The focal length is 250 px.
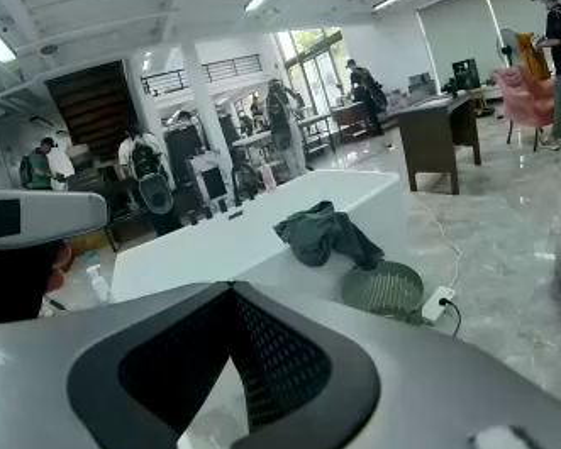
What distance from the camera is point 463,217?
1.698 metres

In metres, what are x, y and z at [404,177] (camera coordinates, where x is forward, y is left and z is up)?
(2.717, -1.364, 0.468)

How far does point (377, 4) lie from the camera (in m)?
3.674

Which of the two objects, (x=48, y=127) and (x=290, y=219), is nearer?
(x=290, y=219)

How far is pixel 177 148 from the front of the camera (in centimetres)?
358.5

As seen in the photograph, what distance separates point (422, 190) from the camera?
2.276 metres

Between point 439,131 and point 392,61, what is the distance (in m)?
3.785

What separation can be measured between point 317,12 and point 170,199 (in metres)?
4.336

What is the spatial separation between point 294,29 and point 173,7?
8.424 feet

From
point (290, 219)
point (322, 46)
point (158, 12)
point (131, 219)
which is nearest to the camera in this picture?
point (290, 219)

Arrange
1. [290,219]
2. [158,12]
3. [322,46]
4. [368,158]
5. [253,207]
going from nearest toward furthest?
[290,219] → [253,207] → [158,12] → [368,158] → [322,46]

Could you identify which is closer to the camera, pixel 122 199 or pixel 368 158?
pixel 122 199

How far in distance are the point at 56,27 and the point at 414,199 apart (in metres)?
4.140

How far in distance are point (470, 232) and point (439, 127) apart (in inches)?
33.47

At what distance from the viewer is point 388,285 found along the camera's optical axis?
1170mm

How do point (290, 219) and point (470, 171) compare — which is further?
point (470, 171)

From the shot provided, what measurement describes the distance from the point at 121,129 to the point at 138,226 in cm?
195.8

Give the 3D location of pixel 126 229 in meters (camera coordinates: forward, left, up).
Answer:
(3.246, 2.139, -0.155)

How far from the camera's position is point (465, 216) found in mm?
1711

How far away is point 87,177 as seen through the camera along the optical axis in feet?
9.428

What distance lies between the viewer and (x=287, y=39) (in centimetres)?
409.2

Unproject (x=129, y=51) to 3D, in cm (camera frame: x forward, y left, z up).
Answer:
(267.4, 212.0, 239.5)

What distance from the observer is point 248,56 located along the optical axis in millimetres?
4048
